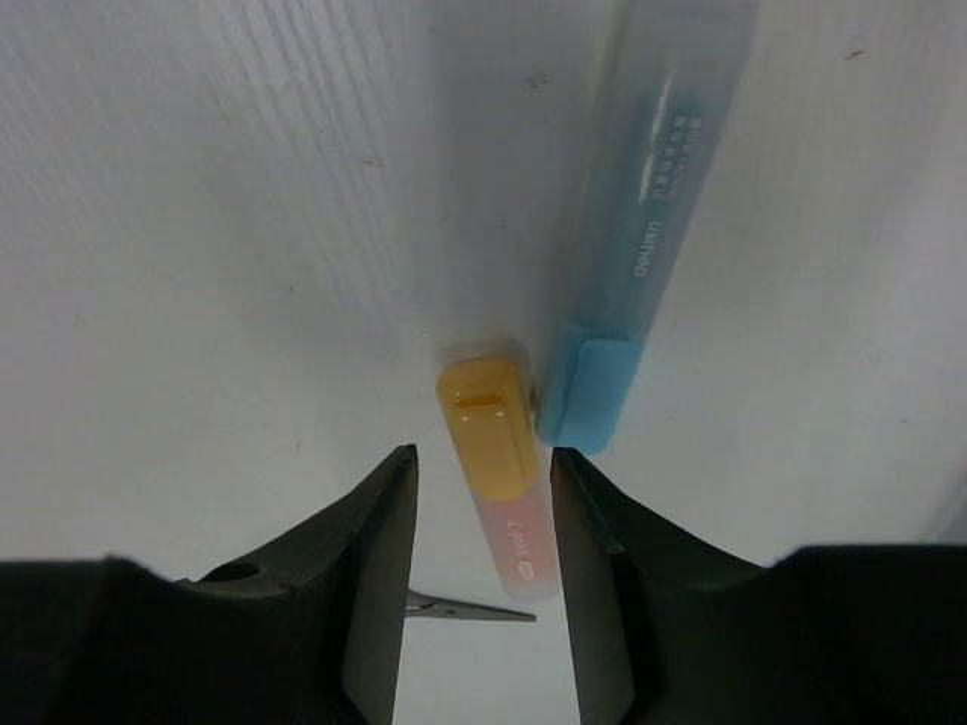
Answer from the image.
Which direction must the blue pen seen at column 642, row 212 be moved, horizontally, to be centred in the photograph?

Left

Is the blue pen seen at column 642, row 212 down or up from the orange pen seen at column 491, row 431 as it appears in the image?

Up

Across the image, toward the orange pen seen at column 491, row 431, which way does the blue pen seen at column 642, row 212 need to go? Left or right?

Left

